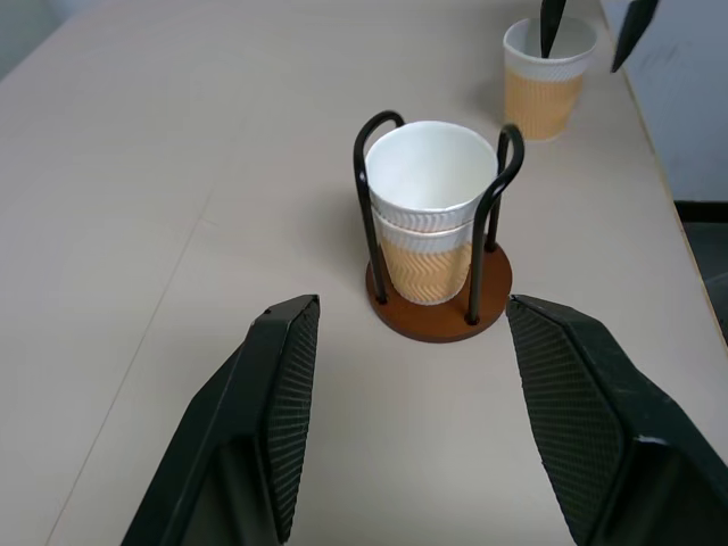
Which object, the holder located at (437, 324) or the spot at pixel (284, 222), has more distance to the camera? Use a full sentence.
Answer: Between the spot at pixel (284, 222) and the holder located at (437, 324), the one that lies farther from the camera is the spot at pixel (284, 222).
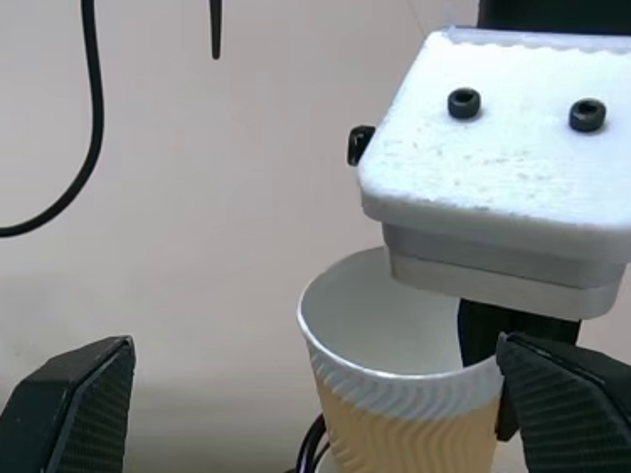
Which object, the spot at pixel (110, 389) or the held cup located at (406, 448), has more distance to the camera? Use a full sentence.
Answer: Between the held cup located at (406, 448) and the spot at pixel (110, 389), the one that lies farther from the camera is the held cup located at (406, 448).
